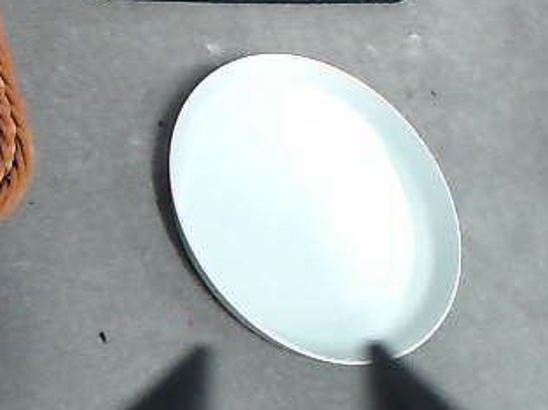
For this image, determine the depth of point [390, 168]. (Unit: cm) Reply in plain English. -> 48.7 centimetres.
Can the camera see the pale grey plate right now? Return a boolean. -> true
